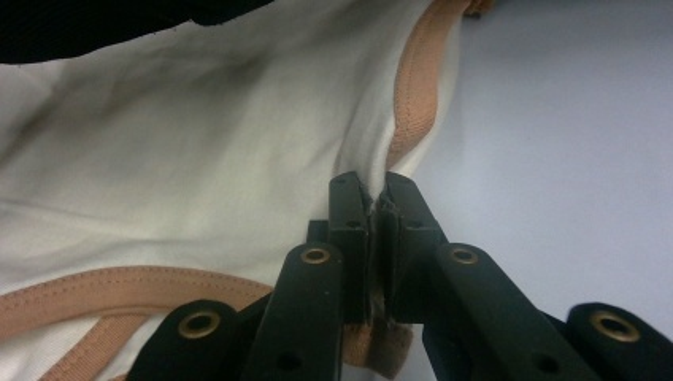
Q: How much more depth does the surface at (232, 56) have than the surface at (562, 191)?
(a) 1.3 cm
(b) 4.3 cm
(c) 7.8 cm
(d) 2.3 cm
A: (b)
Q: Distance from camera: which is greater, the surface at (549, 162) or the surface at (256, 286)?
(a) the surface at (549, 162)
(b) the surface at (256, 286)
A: (a)
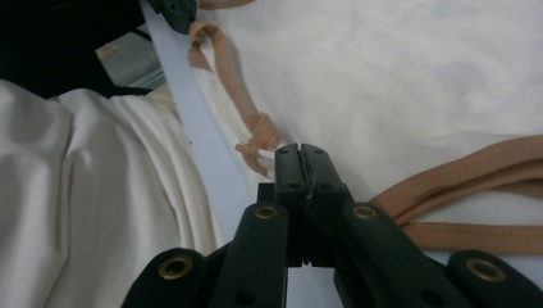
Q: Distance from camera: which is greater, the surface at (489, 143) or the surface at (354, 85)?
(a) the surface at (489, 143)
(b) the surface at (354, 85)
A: (b)
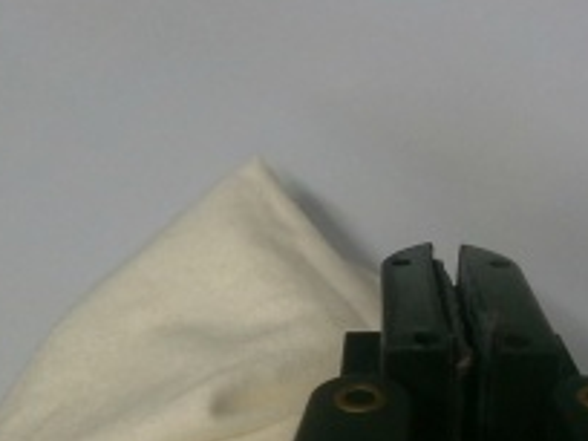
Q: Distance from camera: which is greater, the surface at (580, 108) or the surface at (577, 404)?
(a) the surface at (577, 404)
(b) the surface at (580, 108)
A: (b)
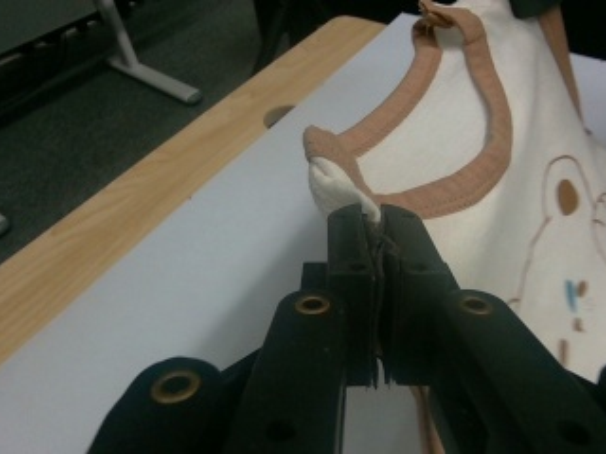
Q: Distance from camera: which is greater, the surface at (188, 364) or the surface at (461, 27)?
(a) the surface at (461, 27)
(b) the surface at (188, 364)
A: (a)
